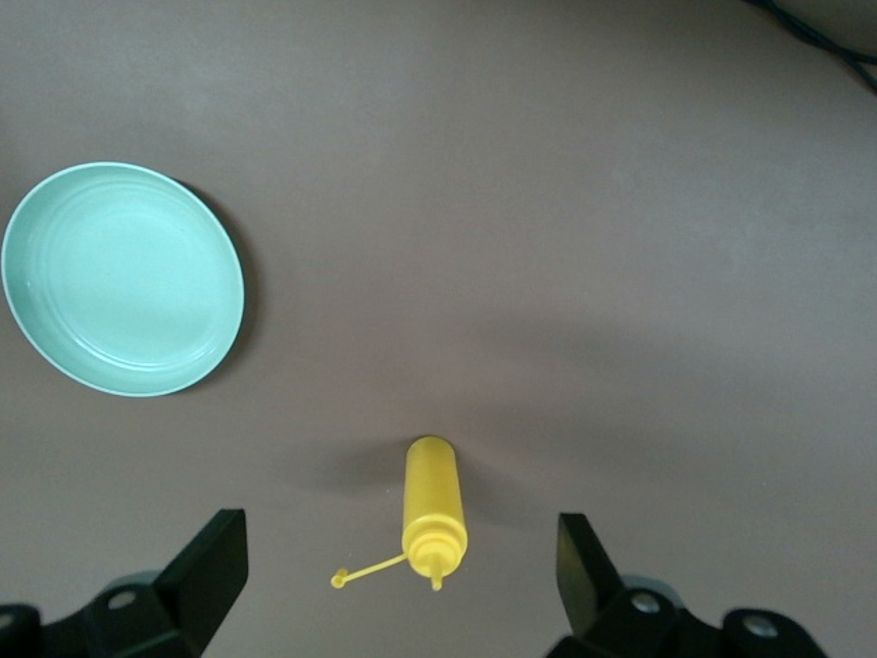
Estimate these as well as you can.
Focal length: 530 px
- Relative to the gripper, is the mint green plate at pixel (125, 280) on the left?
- Yes
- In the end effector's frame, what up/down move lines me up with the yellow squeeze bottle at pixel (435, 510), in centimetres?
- Down by 9.7 cm
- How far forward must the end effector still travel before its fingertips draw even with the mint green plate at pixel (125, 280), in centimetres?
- Around 31.0 cm
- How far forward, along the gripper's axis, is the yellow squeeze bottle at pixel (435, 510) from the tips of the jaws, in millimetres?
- Around 215 mm
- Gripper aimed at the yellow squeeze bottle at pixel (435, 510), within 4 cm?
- No
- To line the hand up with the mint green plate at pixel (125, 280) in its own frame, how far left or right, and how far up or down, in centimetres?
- Left by 26.4 cm; up by 6.9 cm
